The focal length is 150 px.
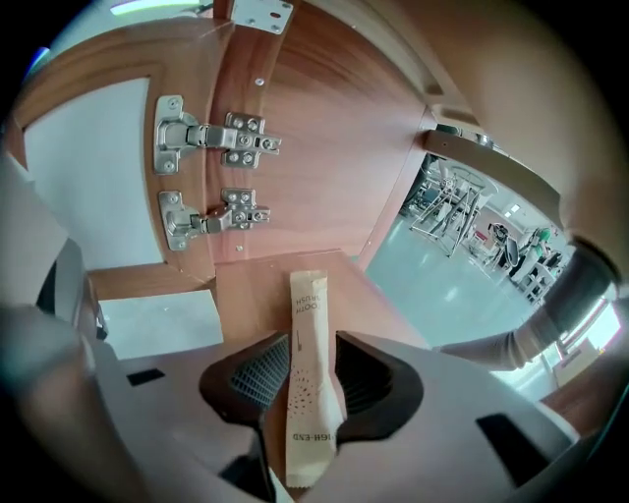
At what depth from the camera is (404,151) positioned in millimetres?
207

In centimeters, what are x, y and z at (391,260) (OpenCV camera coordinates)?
(43.8, 1.6, 78.9)

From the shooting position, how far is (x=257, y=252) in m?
0.207

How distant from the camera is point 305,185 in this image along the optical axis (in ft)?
0.572

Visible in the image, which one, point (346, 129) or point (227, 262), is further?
point (227, 262)

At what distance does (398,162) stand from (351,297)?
247 mm

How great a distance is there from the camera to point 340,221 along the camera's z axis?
0.812 feet

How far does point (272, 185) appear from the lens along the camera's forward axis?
0.155 m

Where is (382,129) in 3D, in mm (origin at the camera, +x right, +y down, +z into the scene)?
(99, -186, 163)

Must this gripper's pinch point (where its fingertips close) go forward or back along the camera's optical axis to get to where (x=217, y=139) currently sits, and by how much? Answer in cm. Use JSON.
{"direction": "back", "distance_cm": 2.8}

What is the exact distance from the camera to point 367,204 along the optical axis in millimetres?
252

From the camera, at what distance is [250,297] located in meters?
0.161

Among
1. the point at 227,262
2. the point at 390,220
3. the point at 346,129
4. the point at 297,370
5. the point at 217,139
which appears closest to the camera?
the point at 217,139

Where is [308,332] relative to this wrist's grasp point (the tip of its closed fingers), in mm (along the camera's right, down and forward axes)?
(1, 17, 24)

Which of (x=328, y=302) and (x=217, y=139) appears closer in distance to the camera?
(x=217, y=139)

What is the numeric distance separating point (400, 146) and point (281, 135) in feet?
0.671

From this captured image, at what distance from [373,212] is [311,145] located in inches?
7.20

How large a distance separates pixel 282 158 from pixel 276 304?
6.36 inches

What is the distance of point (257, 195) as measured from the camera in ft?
0.508

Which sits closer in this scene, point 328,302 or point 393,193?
point 328,302

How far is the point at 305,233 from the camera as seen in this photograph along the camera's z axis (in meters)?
0.227

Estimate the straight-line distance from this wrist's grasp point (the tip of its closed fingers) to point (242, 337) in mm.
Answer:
75

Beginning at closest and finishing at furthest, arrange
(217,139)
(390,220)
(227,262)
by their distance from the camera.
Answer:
(217,139) < (227,262) < (390,220)

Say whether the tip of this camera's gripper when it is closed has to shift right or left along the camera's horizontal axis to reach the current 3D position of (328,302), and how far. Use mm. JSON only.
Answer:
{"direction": "right", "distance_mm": 25}

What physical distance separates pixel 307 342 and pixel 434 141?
1.283ft

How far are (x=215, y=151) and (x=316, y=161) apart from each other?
11.1cm

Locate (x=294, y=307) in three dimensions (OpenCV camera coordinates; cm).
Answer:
(-2.1, 5.3, 15.5)
